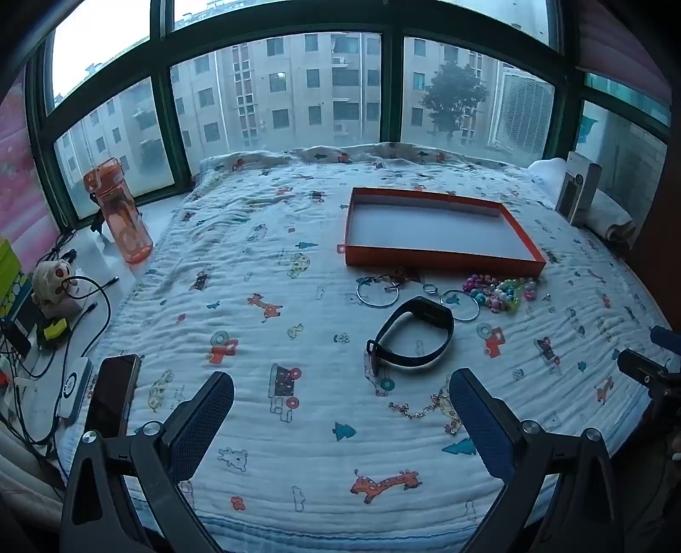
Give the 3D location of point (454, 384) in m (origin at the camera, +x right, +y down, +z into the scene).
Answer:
(0.049, 0.039, 0.102)

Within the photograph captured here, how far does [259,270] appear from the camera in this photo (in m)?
0.341

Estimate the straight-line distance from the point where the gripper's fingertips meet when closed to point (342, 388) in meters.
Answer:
0.104

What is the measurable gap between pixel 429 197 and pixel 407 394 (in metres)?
0.370

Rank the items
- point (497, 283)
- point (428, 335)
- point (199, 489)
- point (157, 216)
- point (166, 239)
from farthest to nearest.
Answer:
point (157, 216) → point (166, 239) → point (497, 283) → point (428, 335) → point (199, 489)

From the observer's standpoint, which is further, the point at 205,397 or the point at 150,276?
the point at 150,276

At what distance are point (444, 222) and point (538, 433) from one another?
41.5cm

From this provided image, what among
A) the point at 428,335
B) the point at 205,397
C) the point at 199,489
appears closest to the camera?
the point at 205,397

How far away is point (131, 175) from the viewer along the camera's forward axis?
0.578 metres

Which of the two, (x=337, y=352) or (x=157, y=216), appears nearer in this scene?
(x=337, y=352)

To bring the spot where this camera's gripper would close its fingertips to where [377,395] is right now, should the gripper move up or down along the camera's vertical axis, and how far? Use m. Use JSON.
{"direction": "down", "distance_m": 0.052}

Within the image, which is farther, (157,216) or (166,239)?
(157,216)

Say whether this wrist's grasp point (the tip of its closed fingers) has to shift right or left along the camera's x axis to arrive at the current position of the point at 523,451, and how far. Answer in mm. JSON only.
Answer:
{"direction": "right", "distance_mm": 55}

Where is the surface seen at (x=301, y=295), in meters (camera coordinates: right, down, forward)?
(-0.046, -0.001, 0.306)

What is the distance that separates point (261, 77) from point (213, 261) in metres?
0.518

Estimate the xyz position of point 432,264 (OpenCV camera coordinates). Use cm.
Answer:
(11.9, -4.1, 32.6)

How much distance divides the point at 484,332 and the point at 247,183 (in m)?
0.567

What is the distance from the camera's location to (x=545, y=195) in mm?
543

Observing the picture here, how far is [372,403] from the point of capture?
211mm

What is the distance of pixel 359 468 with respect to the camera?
16.9cm

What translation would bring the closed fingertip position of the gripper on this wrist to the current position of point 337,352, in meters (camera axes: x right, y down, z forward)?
(-0.003, 0.020, 0.119)

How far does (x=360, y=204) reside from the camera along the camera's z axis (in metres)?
0.458

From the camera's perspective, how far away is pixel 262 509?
141mm

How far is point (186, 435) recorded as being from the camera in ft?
0.213

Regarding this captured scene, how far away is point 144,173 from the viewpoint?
590 millimetres

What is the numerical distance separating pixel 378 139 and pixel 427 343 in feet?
2.011

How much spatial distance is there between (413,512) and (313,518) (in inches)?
2.90
